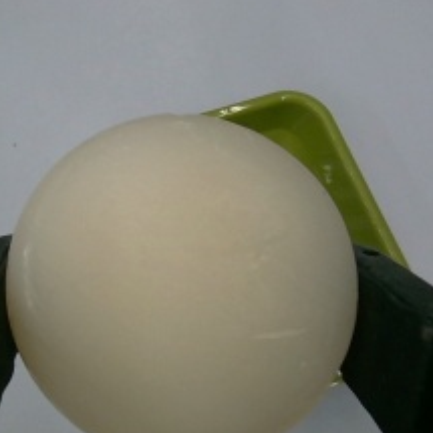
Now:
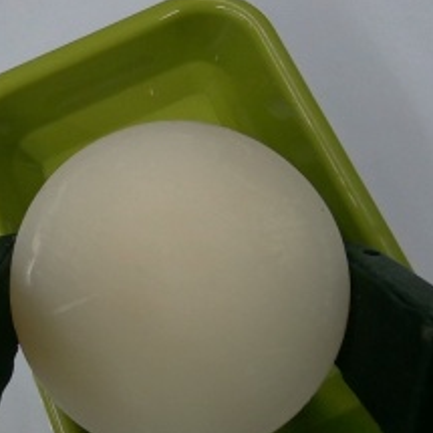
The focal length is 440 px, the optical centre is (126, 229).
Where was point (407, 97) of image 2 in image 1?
[407, 168]
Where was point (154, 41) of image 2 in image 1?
[260, 115]
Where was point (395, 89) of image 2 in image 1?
[400, 162]
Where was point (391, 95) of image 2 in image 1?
[397, 166]
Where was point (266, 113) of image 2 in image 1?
[323, 165]
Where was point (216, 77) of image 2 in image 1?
[291, 141]
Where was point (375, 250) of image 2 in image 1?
on the gripper
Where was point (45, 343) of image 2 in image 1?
moved
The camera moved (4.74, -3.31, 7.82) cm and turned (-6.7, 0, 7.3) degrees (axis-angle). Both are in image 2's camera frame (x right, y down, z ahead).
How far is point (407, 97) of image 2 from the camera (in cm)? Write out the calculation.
Same point in image 1: (407, 168)
Lens distortion: small
Corrected for the turn = (407, 168) rotated by (6.7, 0, -7.3) degrees = (401, 78)
Parallax in y = 78 - 97 = -19 px
Pixels from centre = 78 - 229 = -151 px
Depth = (focal length · move down - pixels from centre · move ahead) / parallax = (440 · (-3.31) - (-151) · 7.82) / (-19) = (-1456.4 - (-1180.82)) / (-19) = -275.58 / (-19) = 14.5 cm
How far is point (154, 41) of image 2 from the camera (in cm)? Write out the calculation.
Same point in image 1: (260, 115)
Lens distortion: small
Corrected for the turn = (260, 115) rotated by (6.7, 0, -7.3) degrees = (246, 41)
Parallax in x = 246 - 154 = 92 px
Pixels from centre = 246 - 126 = 120 px
Depth = (focal length · move right - pixels from centre · move ahead) / parallax = (440 · 4.74 - 120 · 7.82) / 92 = (2085.6 - 938.4) / 92 = 1147.2 / 92 = 12.5 cm
